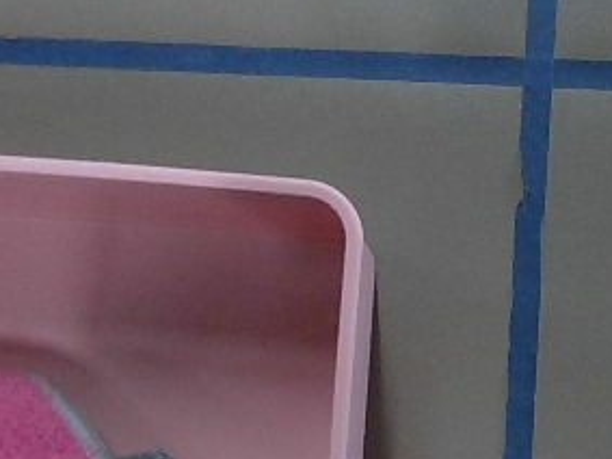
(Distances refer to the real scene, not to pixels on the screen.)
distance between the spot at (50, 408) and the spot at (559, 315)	174mm
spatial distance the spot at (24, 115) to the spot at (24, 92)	9mm
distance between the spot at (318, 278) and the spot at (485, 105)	85mm
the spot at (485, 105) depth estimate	348mm
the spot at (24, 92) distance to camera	380mm
